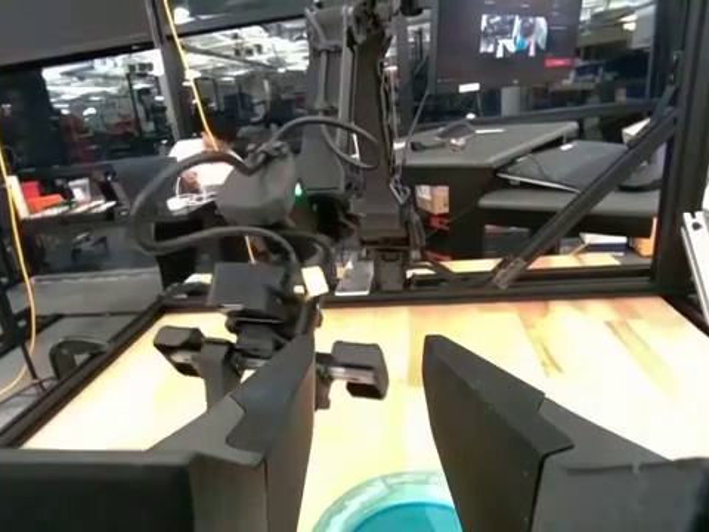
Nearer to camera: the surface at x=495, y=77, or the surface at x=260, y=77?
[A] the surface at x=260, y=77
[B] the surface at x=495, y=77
[B] the surface at x=495, y=77
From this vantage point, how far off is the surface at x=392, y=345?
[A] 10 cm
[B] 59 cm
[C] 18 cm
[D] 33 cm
[B] 59 cm
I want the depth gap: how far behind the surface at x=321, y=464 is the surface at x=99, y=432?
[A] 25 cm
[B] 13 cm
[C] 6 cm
[C] 6 cm
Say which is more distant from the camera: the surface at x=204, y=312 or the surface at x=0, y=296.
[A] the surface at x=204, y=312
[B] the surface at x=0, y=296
[B] the surface at x=0, y=296
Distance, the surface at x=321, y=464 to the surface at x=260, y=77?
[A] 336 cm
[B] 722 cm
[A] 336 cm
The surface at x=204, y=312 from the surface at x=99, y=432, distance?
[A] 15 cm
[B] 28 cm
[B] 28 cm
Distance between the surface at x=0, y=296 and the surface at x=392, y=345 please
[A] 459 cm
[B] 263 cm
[B] 263 cm
